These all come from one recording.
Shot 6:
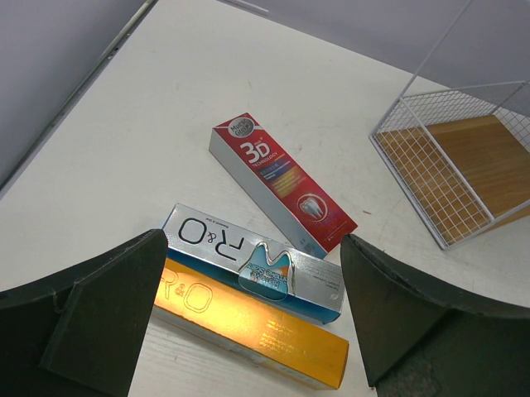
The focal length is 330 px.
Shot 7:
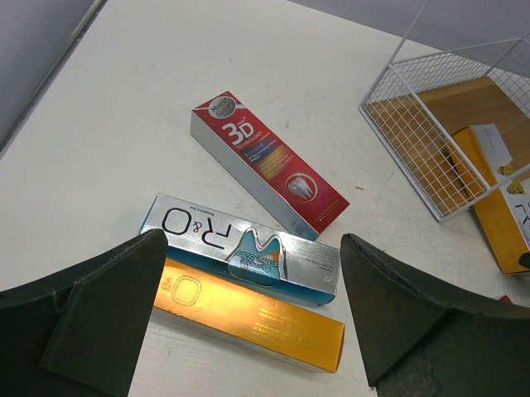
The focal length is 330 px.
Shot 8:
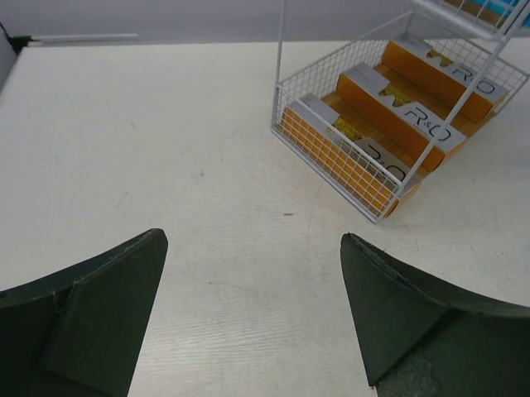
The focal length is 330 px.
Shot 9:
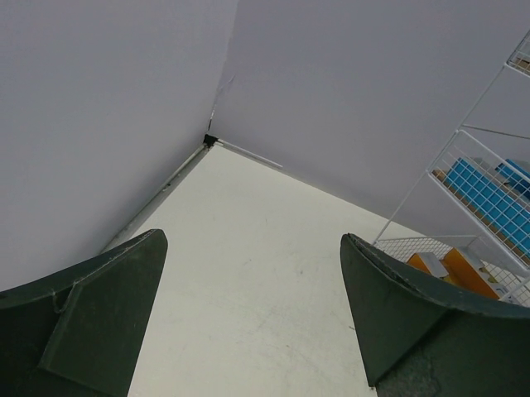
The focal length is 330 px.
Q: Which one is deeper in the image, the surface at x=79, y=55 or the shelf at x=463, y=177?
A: shelf at x=463, y=177
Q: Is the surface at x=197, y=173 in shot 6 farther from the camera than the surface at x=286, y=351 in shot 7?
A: yes
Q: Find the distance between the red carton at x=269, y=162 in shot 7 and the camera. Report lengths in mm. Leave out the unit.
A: 346
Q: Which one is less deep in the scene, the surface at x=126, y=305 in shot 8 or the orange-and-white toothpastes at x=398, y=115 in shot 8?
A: surface at x=126, y=305 in shot 8
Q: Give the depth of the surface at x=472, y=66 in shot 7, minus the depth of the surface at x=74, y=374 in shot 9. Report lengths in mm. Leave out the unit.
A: 501
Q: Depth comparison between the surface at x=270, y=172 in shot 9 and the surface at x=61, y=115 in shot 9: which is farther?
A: surface at x=270, y=172 in shot 9
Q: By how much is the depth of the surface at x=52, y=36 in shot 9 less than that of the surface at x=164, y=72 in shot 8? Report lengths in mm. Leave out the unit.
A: 253
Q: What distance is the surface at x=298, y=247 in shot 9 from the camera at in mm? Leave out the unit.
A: 632
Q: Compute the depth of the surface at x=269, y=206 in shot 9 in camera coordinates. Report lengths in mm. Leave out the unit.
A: 698
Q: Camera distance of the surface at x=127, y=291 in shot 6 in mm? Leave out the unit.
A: 107
